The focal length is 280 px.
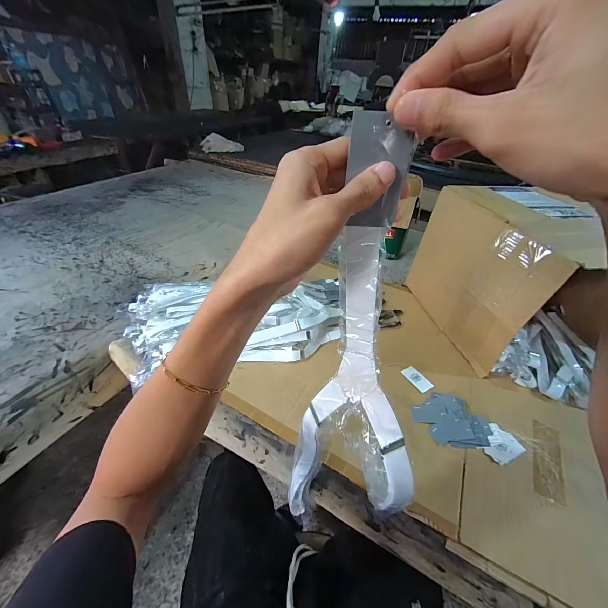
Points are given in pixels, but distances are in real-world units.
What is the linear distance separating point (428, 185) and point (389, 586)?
113.4 centimetres

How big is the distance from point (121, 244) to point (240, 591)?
1.113m

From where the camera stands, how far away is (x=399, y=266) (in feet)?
3.662

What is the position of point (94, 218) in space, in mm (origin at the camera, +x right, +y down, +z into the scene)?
(-945, -388, 1260)

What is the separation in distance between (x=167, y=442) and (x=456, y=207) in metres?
0.801

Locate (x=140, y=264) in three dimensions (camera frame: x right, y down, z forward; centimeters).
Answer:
(-57.9, -13.9, 98.9)

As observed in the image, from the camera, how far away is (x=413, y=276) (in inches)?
35.85

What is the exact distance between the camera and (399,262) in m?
1.137

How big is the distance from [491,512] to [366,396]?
1.370ft

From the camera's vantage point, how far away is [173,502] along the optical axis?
43.27 inches

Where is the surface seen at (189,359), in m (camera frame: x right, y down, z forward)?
(-0.084, 0.041, 0.206)

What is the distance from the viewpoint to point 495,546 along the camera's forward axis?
0.445 metres

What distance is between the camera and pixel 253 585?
1.491 ft

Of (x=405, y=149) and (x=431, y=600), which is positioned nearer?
(x=405, y=149)

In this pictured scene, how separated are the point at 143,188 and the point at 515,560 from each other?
2.015 metres

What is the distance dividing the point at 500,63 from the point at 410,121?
0.051m

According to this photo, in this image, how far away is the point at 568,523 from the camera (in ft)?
1.558

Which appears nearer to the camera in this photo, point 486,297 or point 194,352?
point 194,352

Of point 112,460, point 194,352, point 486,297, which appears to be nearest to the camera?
point 194,352

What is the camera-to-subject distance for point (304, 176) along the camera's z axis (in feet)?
0.555

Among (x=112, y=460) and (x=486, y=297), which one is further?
(x=486, y=297)

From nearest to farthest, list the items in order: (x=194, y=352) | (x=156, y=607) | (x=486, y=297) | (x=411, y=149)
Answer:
(x=411, y=149) → (x=194, y=352) → (x=486, y=297) → (x=156, y=607)

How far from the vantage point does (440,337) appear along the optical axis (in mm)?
781
